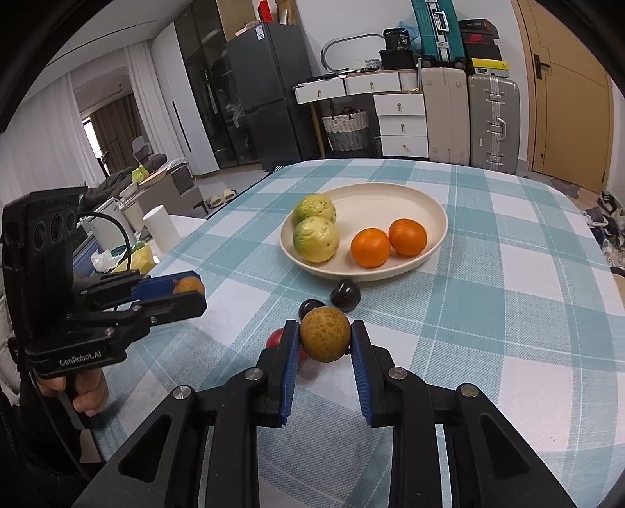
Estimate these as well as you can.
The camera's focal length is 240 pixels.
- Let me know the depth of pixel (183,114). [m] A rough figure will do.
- roughly 2.48 metres
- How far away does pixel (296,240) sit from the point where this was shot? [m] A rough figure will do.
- roughly 0.24 metres
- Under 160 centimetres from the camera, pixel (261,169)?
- no
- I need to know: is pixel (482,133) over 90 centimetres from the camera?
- yes
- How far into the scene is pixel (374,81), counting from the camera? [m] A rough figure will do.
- roughly 1.54 metres
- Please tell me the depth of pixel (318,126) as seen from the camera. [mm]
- roughly 2167 millimetres
